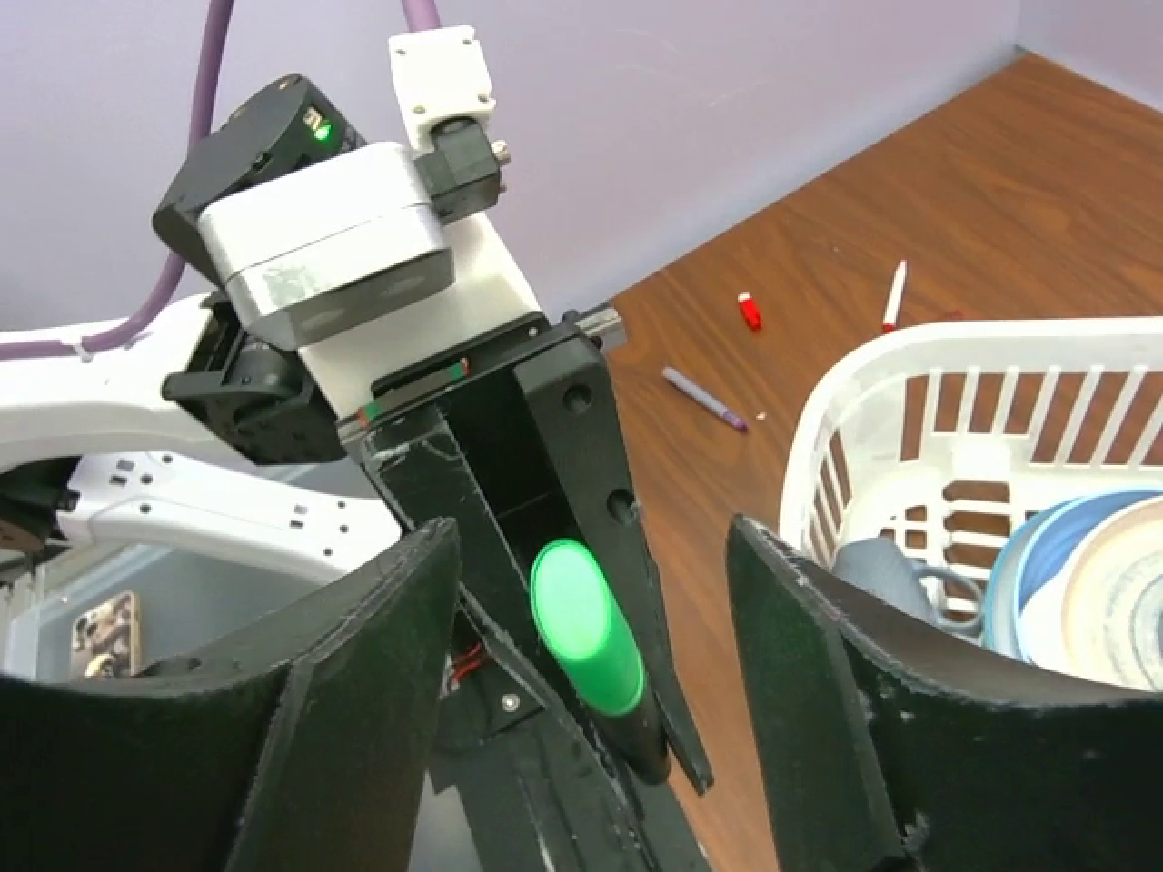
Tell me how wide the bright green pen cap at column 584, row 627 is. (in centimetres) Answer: 1.5cm
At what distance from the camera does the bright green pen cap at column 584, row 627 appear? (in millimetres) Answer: 133mm
